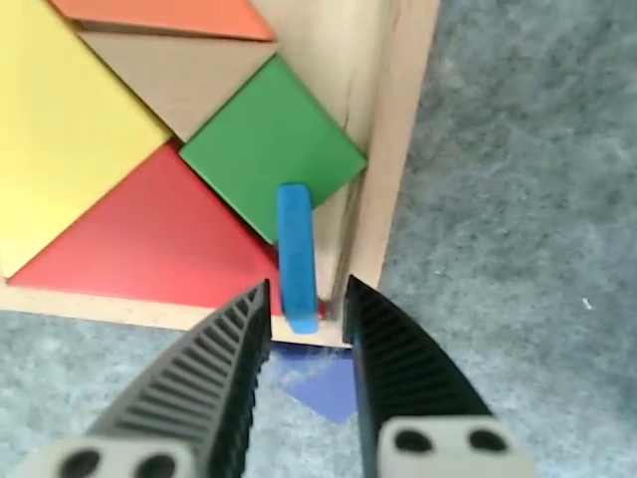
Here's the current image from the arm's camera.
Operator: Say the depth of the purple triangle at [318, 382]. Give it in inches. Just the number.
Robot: 6.1
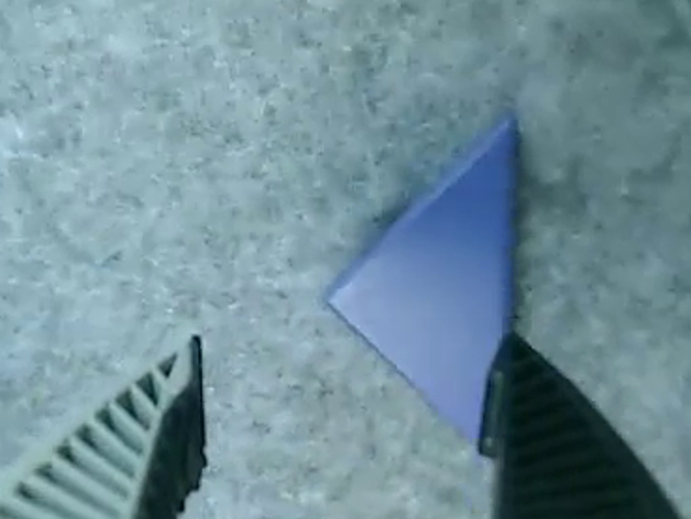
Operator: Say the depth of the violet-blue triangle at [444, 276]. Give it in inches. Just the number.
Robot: 5.7
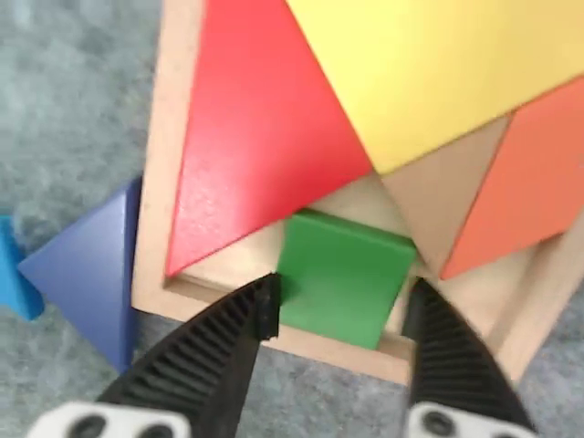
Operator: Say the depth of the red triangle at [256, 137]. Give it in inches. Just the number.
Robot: 4.8
